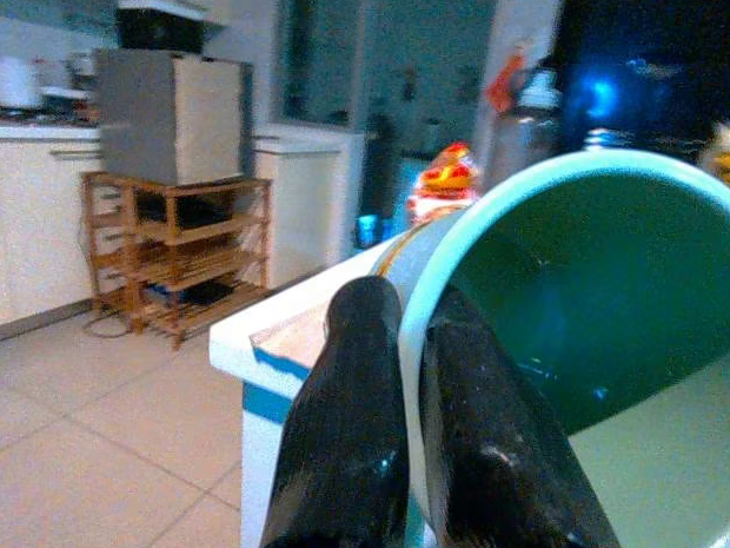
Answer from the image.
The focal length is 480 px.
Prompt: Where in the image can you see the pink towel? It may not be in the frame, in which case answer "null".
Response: null

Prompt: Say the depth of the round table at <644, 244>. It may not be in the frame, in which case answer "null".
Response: null

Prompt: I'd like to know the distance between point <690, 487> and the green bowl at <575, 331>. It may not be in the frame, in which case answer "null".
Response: approx. 4.9 cm

